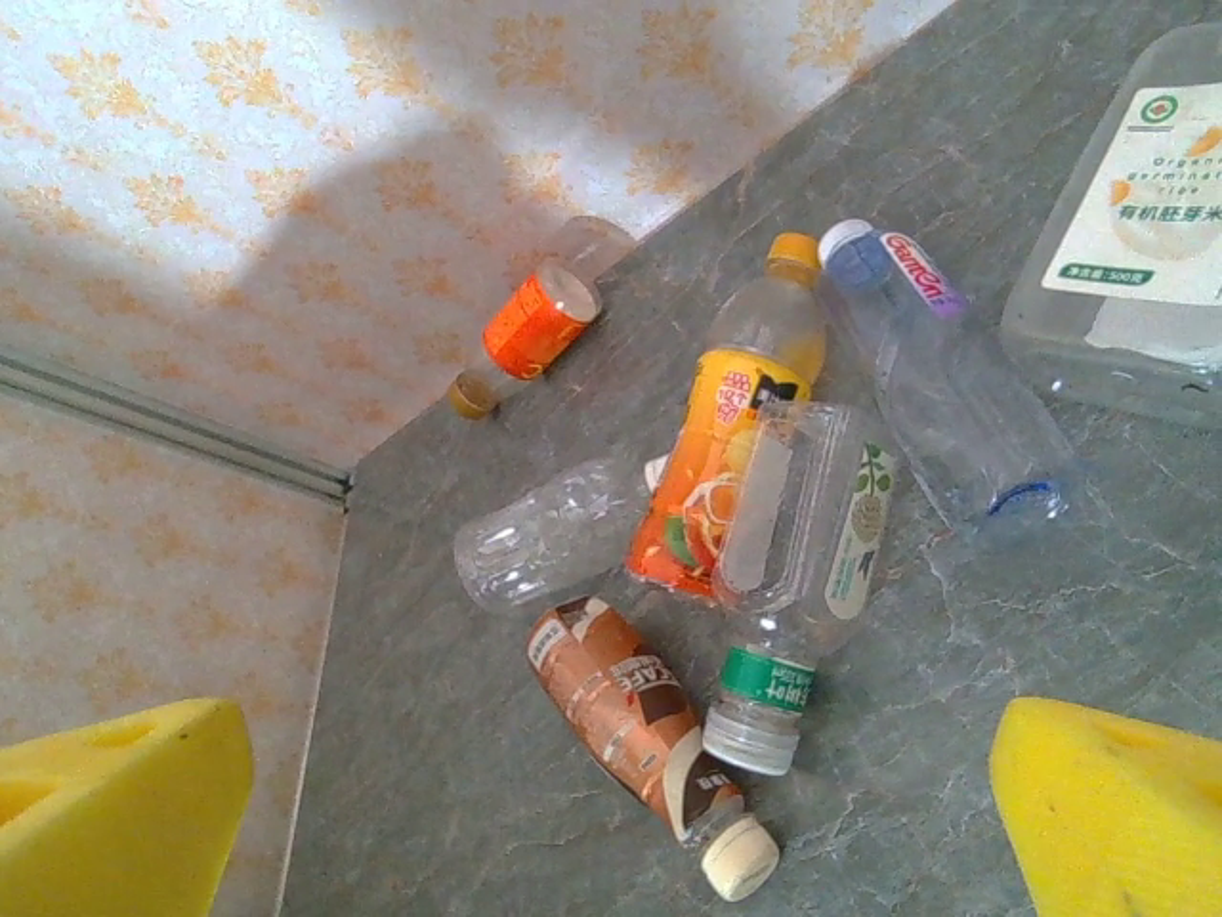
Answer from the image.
Prompt: If a person looks straight into the lens, is the blue-capped bottle located at (990, 457) on their left side relative to the orange juice bottle located at (760, 358)? Answer in JSON.
Response: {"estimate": "yes"}

Prompt: If this photo were rotated a quarter turn counterclockwise, would the blue-capped bottle located at (990, 457) end up above or below the orange juice bottle located at (760, 358)? Answer in JSON.
Response: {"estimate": "above"}

